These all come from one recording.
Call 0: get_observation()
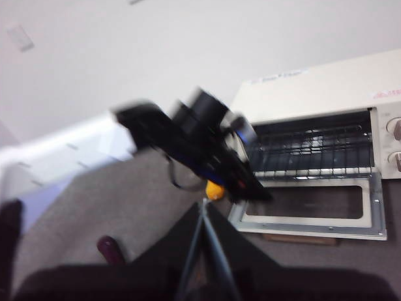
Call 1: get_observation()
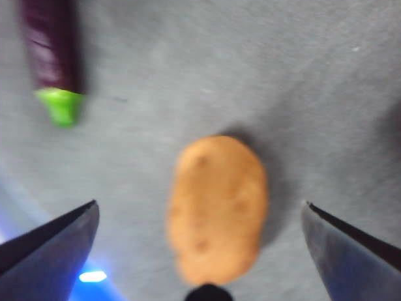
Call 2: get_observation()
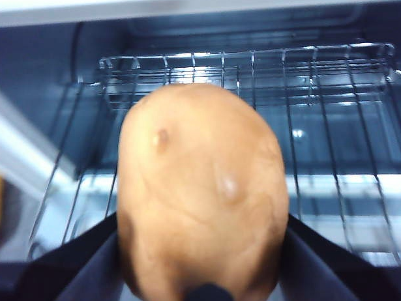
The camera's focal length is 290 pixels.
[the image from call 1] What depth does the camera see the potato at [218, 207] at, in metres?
0.168 m
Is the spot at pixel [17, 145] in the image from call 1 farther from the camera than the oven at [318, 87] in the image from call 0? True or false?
false
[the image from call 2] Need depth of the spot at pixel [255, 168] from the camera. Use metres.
0.084 m
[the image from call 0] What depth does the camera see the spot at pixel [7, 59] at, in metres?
1.230 m
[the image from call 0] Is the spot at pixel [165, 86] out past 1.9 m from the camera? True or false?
false
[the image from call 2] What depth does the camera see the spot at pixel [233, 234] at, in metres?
0.080 m
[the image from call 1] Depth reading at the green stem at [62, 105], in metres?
0.236 m
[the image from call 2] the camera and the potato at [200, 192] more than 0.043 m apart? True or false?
true
